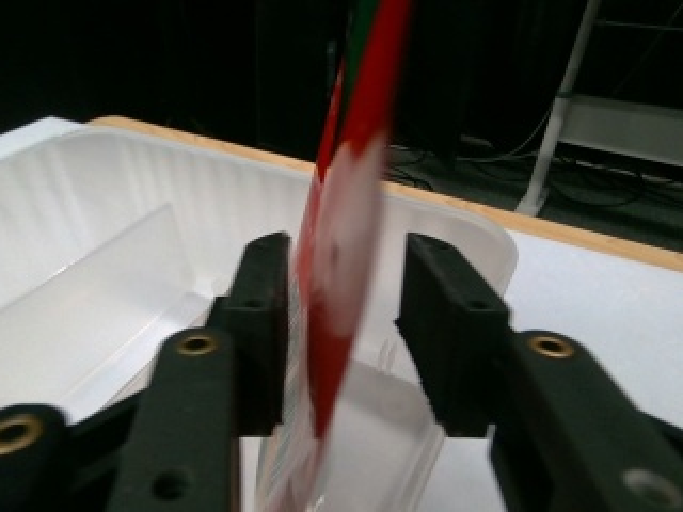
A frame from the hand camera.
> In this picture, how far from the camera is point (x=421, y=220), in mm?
About 179 mm from the camera.
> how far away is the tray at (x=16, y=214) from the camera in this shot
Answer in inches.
I'd say 8.7 in.
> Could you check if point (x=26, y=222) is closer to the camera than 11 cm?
No
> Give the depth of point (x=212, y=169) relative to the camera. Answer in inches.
Depth: 8.8 in.
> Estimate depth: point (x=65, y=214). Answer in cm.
Maybe 24.4 cm.
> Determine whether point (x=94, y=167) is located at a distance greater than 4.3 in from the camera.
Yes
